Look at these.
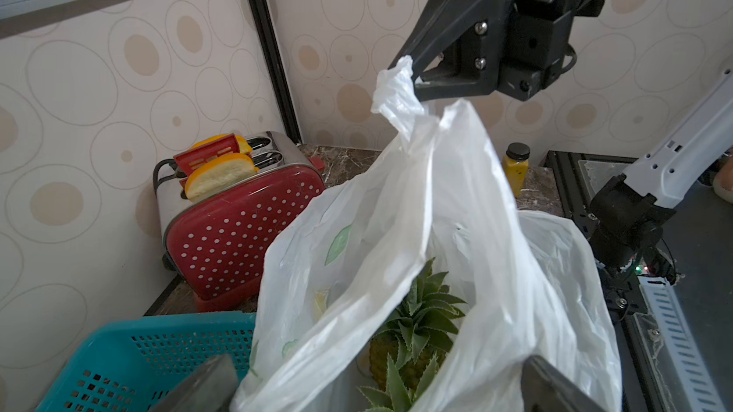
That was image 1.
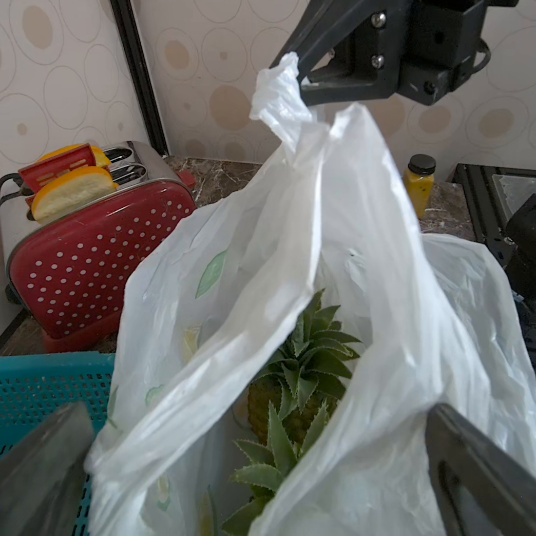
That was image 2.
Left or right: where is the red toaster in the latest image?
left
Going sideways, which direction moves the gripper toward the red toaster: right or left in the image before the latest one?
left
